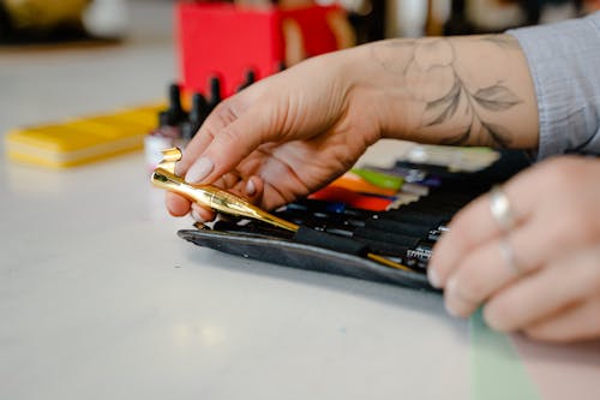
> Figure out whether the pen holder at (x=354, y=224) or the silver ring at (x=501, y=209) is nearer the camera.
The silver ring, by the look of it.
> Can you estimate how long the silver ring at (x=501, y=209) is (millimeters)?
Roughly 21 mm.
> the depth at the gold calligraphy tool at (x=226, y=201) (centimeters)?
I'd say 60 cm.
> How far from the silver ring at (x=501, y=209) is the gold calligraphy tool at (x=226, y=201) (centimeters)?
Just about 18 cm.
